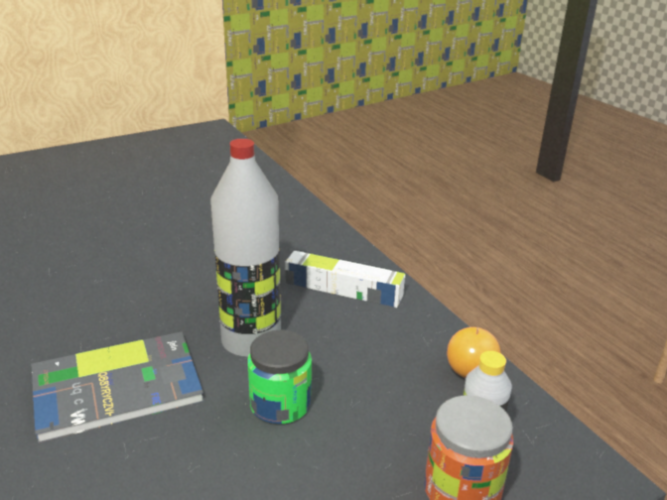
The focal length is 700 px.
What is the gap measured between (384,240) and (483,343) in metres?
1.93

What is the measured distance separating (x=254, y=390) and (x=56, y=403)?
256 millimetres

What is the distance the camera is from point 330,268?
1.15 metres

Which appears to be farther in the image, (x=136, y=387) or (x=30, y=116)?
(x=30, y=116)

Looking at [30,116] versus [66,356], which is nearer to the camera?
[66,356]

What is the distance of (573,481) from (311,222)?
70.5 centimetres

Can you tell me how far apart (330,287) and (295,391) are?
30.1cm

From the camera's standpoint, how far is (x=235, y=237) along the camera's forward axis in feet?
3.01

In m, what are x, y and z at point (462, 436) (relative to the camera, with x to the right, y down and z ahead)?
(0.136, 0.197, 0.743)

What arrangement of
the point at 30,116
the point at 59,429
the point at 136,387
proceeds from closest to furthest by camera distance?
the point at 59,429 < the point at 136,387 < the point at 30,116

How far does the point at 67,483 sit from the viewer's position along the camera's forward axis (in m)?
0.82

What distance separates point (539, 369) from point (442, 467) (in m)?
1.55

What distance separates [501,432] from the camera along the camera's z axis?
29.46 inches

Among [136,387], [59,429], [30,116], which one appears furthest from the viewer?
[30,116]

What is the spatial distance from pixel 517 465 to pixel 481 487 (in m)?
0.12

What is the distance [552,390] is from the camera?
212.8cm

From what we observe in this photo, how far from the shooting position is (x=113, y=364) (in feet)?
3.20

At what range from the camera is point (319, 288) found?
1163mm

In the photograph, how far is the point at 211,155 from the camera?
1.62 m

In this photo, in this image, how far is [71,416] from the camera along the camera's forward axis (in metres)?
0.89

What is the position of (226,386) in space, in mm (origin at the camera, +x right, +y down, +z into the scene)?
(-145, 186, 965)

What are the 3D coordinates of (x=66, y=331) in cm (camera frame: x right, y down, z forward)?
(-39.5, 12.2, 106.0)

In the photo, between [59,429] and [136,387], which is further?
[136,387]
